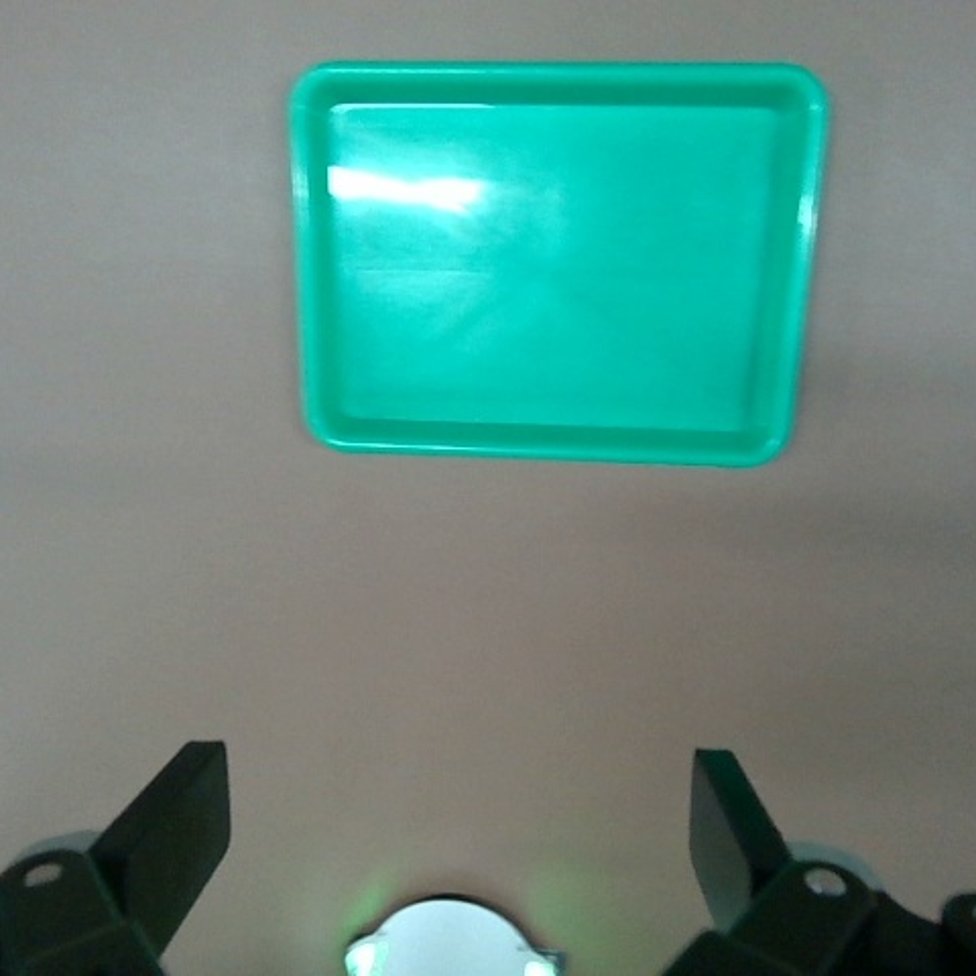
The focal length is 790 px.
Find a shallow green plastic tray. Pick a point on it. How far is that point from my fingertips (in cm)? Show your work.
Where the fingertips would meet: at (461, 794), depth ≈ 16.4 cm
Shallow green plastic tray: at (556, 255), depth ≈ 53.6 cm
Forward = object depth - fingertip depth = 53.6 - 16.4 = 37.2 cm
Right of the fingertips ≈ 4.1 cm
Down from the fingertips ≈ -22.7 cm
Straight-line distance = √(forward² + right² + down²) = √(37.2² + 4.1² + (-22.7)²) = 43.8 cm
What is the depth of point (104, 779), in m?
0.690
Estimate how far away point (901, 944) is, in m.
0.100
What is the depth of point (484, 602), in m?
0.615
